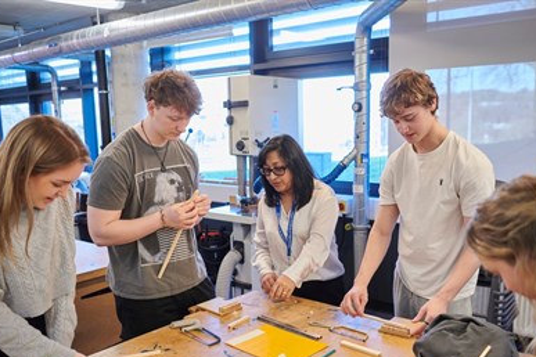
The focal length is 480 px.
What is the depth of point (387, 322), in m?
1.561
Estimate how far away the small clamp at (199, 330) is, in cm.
156.2
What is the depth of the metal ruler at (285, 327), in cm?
159.5
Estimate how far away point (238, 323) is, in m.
1.611
